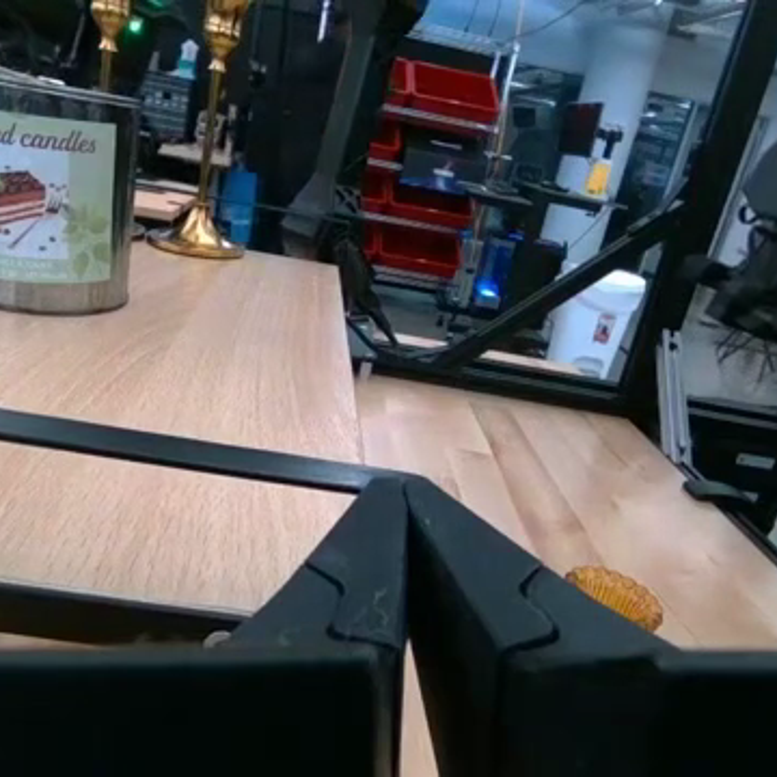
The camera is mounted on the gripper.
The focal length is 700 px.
remaining stroke from the fingertips to the brass holder seen at 193,238 - 38.0 centimetres
the brass holder seen at 193,238 left/right from fingers - 11.1 centimetres to the left
